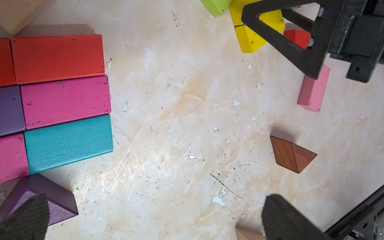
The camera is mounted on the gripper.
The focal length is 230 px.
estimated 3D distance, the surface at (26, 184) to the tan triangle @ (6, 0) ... 10.8 cm
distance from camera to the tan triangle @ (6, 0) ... 10.7 cm
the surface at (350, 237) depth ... 46.1 cm
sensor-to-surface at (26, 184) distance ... 14.1 cm
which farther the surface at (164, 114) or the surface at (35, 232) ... The surface at (164, 114)
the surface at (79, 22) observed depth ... 15.7 cm
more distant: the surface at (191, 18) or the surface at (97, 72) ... The surface at (191, 18)
